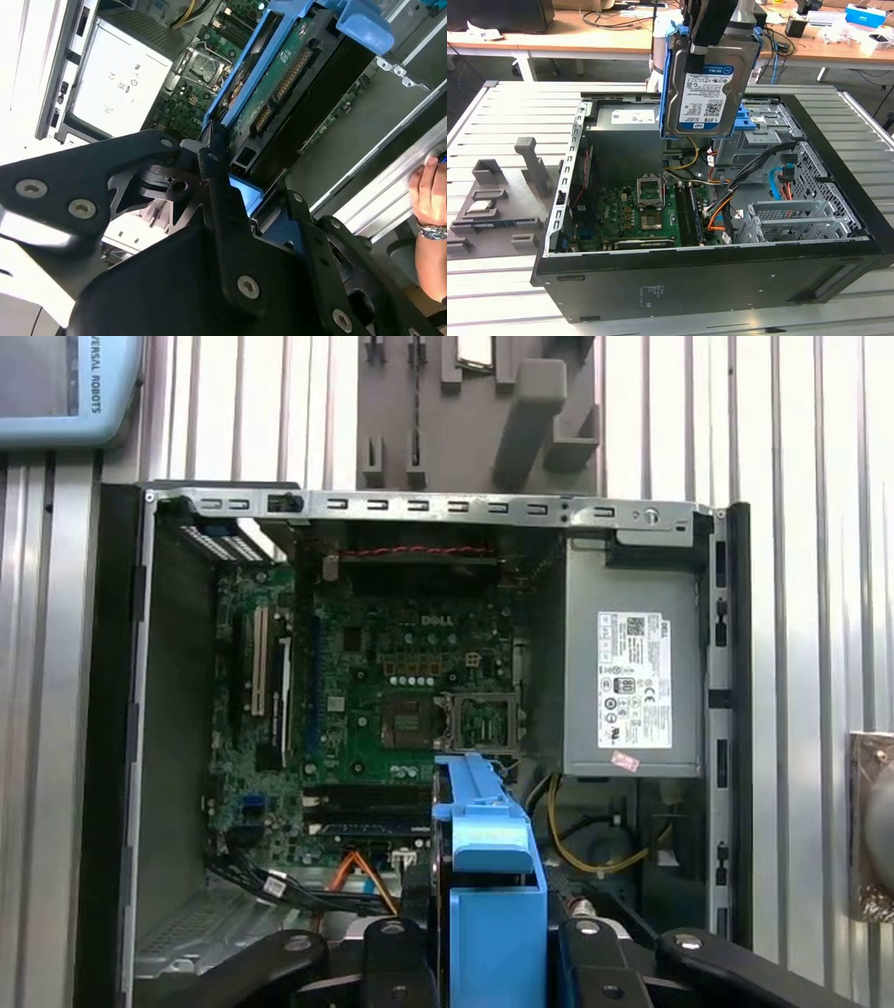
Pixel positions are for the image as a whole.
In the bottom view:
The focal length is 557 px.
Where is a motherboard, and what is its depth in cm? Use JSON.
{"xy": [398, 684], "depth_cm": 45.2}
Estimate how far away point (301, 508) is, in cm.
30.1
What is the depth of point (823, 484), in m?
0.494
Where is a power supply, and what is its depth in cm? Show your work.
Pixel: (637, 673)
Endpoints: (623, 549), (623, 774)
Apparent size = 774 − 549 = 225 px
Physical size ≈ 12.8 cm
Distance from the camera = focal length × physical size ÷ apparent size = 557 × 12.8 ÷ 225 = 31.7 cm
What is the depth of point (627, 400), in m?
0.494
